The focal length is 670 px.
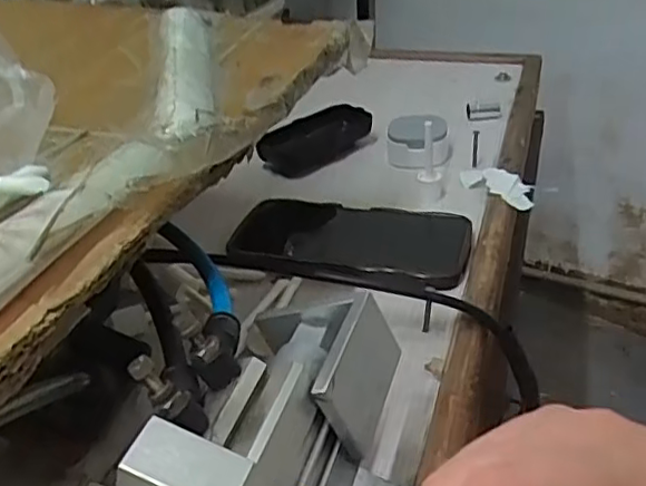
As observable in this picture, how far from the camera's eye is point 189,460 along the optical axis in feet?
0.665

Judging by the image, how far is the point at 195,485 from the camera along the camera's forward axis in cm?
19.7

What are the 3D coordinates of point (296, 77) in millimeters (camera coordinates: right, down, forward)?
(-14, -90, 365)

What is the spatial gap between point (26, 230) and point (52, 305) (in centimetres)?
2.9

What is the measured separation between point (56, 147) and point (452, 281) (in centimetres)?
25.1

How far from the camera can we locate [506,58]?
827 mm

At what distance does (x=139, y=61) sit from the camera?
1.277ft

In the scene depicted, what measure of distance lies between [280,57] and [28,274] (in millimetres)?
216

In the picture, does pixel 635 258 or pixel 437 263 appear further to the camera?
pixel 635 258

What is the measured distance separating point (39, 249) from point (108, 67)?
0.670ft

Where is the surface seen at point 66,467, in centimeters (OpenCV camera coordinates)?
(-10.1, 8.8, 26.3)

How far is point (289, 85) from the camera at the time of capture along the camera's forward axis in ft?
1.168

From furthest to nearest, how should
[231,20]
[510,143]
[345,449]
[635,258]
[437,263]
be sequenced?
[635,258]
[510,143]
[437,263]
[231,20]
[345,449]

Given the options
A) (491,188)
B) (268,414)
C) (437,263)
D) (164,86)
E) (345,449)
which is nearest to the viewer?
(268,414)

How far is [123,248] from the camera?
0.802ft

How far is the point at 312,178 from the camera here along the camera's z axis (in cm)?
60.4

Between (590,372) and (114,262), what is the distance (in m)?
1.646

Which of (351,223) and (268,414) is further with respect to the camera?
(351,223)

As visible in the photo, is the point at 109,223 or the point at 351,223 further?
the point at 351,223

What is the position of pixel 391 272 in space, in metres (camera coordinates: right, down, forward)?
(0.045, 0.020, 0.442)

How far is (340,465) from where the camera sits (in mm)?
250

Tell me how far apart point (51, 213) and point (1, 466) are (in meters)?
0.100

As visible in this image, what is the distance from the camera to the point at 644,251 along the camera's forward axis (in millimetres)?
1393
